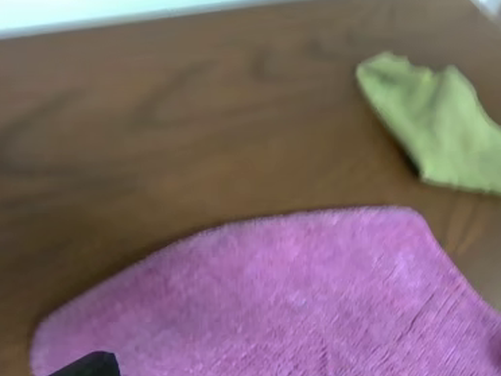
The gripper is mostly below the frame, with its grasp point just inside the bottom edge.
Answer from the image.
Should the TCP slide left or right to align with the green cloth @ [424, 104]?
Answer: right
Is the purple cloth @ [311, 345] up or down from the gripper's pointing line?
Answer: down
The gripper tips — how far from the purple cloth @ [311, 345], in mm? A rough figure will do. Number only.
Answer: 222
